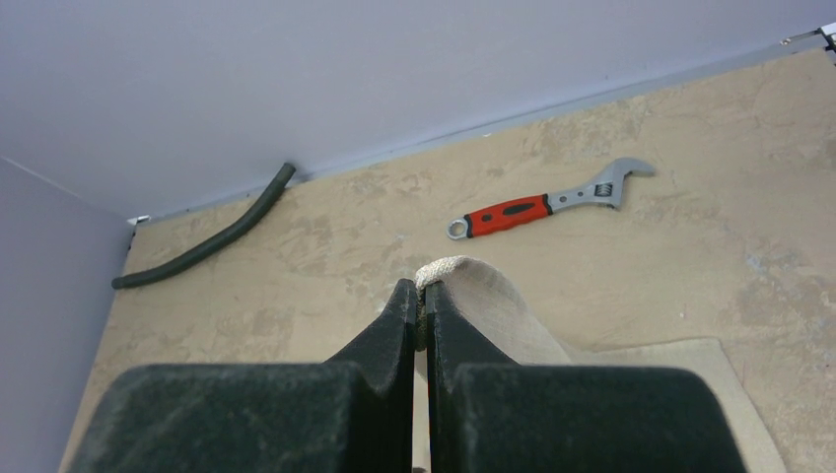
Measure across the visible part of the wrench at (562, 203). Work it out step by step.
Actual size ≈ 23.4 cm
Edge pixels: (468, 238), (653, 170)
Size in pixels = √((653 - 468)² + (238 - 170)²) = 197 px
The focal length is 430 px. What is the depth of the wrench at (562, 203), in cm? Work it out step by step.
Distance from the camera = focal length × actual size / size in pixels = 430 × 23.4 / 197 = 51.1 cm
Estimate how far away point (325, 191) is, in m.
0.686
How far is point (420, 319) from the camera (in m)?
0.113
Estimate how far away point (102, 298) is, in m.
0.779
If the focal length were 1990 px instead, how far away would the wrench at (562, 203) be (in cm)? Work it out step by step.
Distance from the camera = focal length × actual size / size in pixels = 1990 × 23.4 / 197 = 236.4 cm
